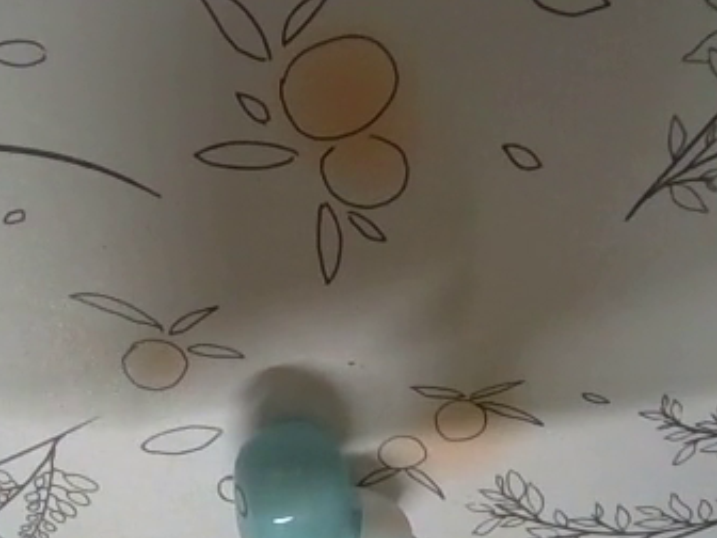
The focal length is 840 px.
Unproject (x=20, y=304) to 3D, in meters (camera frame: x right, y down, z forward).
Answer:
(-0.043, 0.004, 0.101)

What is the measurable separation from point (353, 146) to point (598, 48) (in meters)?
0.03

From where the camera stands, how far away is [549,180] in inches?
3.79

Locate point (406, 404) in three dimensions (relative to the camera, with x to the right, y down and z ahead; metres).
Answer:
(0.006, 0.018, 0.109)

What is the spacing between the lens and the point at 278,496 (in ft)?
0.34

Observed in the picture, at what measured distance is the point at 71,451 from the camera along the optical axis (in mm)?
112

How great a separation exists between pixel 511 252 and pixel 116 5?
0.05 meters

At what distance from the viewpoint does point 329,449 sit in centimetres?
10.7

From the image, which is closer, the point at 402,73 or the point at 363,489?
the point at 402,73

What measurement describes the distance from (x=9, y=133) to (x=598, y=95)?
0.07 m

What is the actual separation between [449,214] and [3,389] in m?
0.06

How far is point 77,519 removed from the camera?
117mm

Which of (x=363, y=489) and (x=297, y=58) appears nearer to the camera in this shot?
(x=297, y=58)

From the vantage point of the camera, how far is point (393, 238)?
0.10 meters

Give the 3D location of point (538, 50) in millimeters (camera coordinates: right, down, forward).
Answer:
(19, -23, 90)

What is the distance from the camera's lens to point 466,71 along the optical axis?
0.297 feet

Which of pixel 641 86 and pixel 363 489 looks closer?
pixel 641 86

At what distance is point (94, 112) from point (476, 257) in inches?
1.85

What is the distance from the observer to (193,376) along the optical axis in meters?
0.11

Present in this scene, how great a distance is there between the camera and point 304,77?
0.09 meters

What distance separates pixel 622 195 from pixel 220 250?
46 mm
